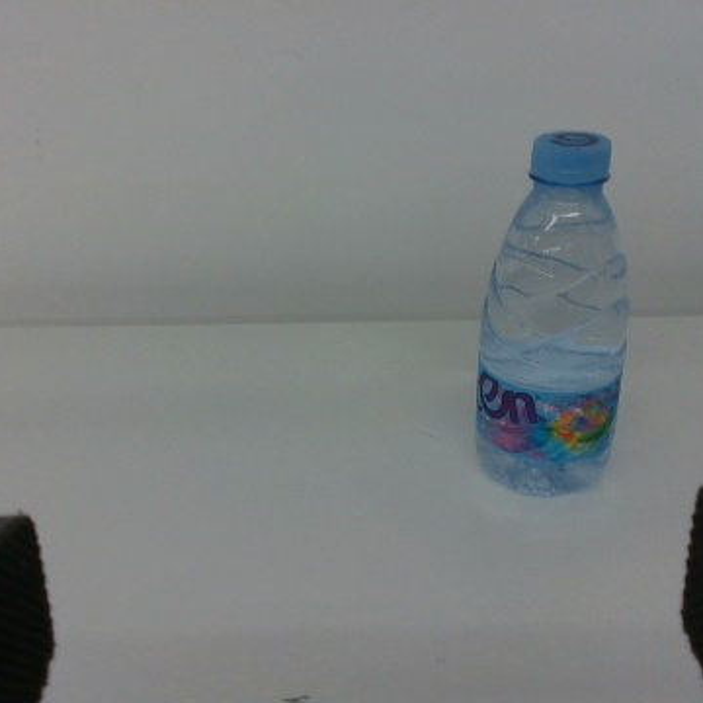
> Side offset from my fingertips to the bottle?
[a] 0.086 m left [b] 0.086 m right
b
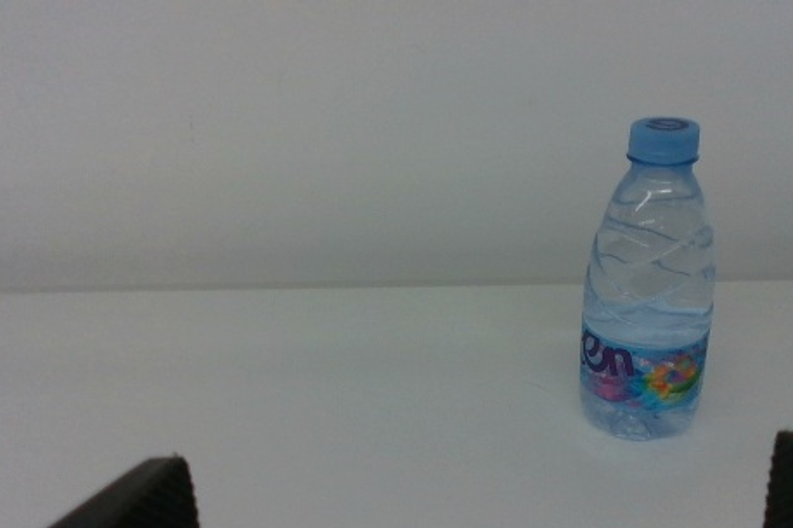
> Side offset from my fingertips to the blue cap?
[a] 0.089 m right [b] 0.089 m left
a
